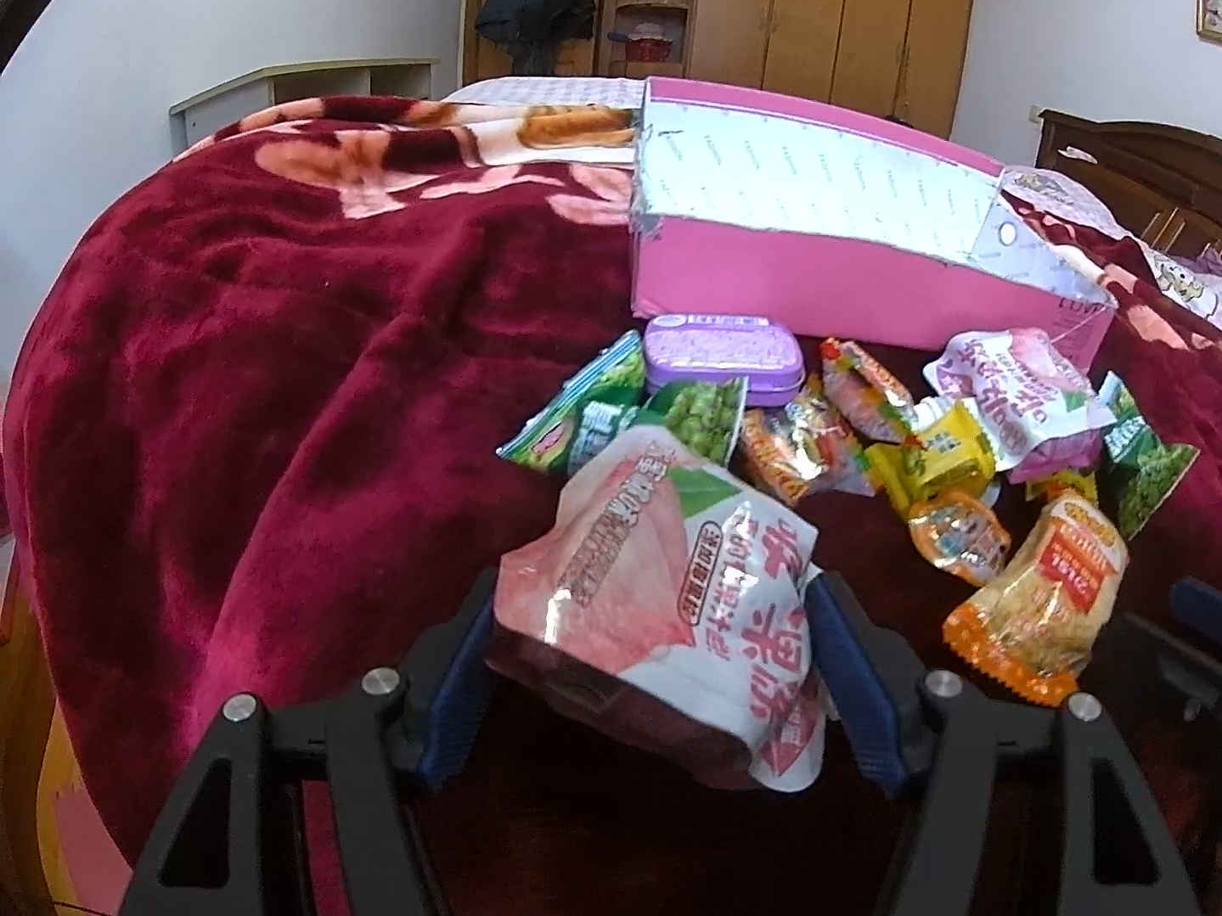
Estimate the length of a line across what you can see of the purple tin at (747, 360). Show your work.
Physical size ≈ 5.6 cm
Endpoints: (644, 357), (804, 363)
Size in pixels = √((804 − 644)² + (363 − 357)²) = 160 px
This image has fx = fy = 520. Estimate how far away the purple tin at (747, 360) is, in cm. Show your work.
Depth = focal length × physical size ÷ size in pixels = 520 × 5.6 ÷ 160 = 18.2 cm
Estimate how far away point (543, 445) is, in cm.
16.0
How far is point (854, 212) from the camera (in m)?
0.326
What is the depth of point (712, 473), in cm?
12.2
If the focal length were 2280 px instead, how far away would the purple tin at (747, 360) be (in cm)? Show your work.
Depth = focal length × physical size ÷ size in pixels = 2280 × 5.6 ÷ 160 = 79.8 cm
